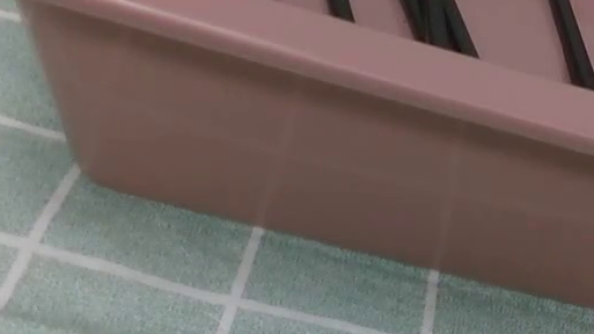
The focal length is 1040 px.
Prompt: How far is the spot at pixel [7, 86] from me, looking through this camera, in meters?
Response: About 0.288 m.

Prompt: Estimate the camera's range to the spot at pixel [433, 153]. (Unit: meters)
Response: About 0.218 m.

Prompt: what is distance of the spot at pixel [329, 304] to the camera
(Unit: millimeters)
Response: About 259 mm.

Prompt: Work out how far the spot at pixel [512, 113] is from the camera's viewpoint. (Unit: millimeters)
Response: About 189 mm.

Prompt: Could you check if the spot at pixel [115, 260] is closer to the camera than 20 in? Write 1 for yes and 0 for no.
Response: 1

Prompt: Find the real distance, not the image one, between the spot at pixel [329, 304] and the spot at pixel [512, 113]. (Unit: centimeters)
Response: About 8.8 cm.

